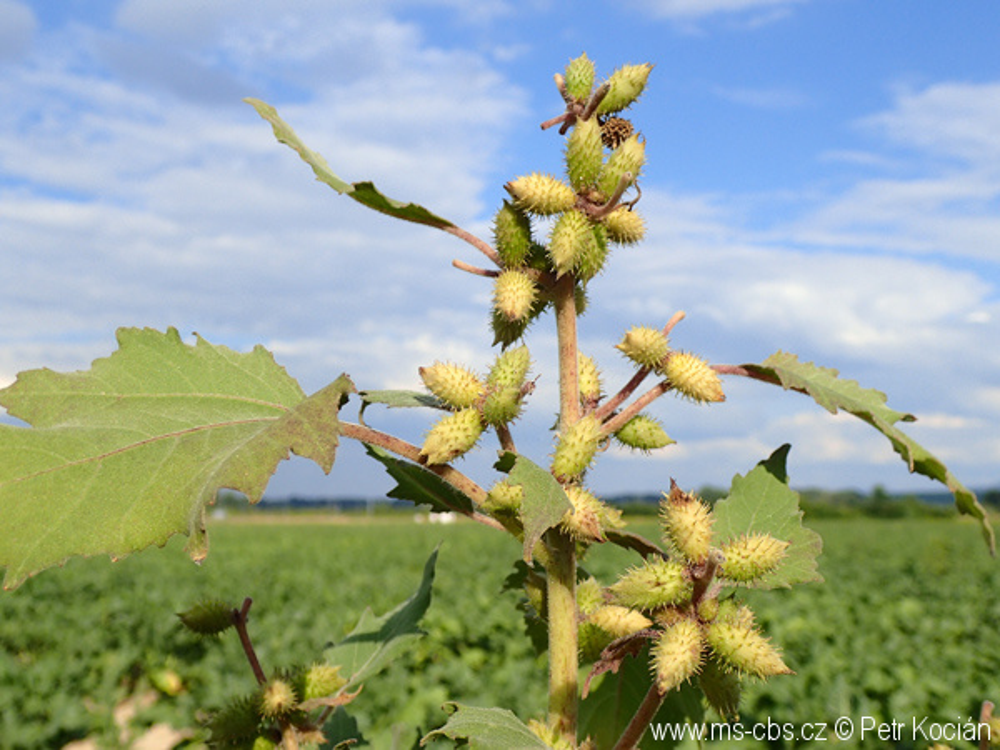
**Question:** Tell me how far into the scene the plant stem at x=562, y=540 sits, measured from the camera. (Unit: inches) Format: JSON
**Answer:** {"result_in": 14.2}

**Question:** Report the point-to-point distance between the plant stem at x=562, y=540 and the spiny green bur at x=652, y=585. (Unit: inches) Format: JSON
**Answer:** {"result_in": 1.0}

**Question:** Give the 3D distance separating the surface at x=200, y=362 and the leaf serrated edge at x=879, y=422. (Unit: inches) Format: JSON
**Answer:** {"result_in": 7.2}

